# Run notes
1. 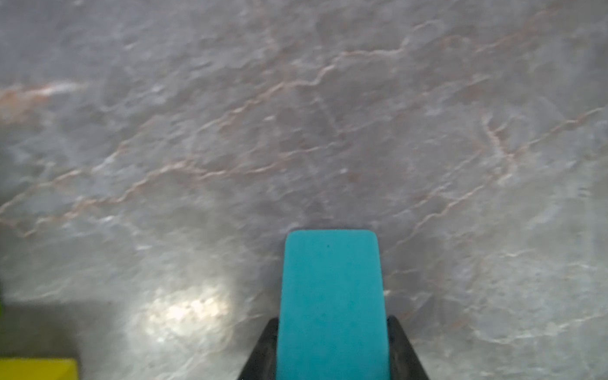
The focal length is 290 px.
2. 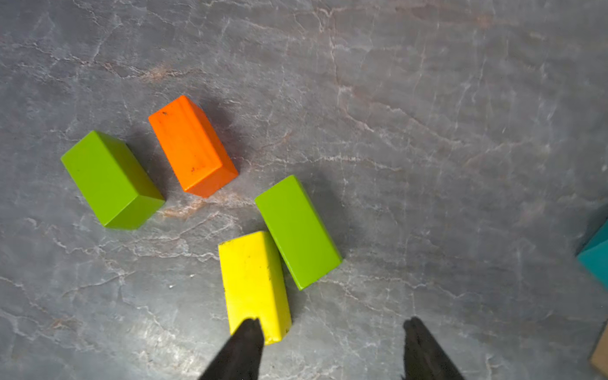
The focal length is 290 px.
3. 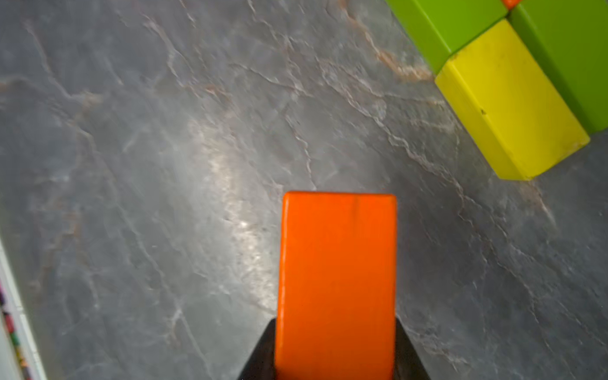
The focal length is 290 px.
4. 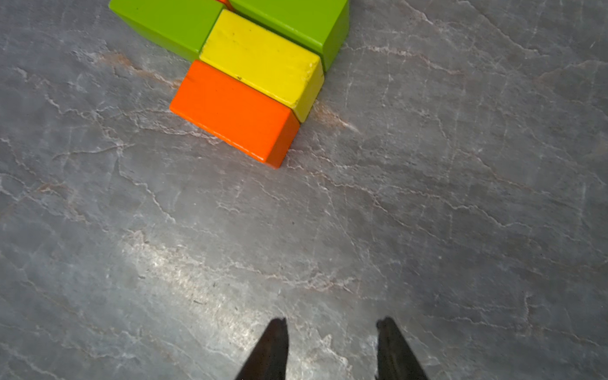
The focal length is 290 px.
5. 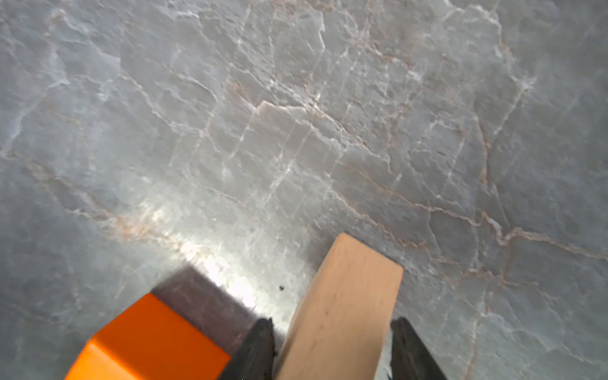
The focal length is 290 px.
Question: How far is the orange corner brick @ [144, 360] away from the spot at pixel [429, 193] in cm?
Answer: 11.7 centimeters

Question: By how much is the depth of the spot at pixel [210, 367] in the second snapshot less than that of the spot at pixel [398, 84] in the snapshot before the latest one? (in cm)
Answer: 9.6 centimeters

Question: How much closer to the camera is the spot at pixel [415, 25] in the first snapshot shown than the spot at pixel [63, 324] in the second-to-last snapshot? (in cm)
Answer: 10.2 centimeters

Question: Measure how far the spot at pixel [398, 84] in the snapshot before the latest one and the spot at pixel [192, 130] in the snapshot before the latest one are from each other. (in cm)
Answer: 13.1 centimeters

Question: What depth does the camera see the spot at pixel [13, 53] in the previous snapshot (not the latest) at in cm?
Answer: 21.0 centimeters

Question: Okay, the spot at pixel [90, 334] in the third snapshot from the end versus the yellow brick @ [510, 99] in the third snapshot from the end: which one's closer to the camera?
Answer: the yellow brick @ [510, 99] in the third snapshot from the end

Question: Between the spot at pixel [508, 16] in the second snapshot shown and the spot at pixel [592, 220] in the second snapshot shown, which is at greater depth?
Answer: the spot at pixel [508, 16] in the second snapshot shown

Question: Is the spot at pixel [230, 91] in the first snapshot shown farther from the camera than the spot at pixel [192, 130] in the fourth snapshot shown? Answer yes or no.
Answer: no

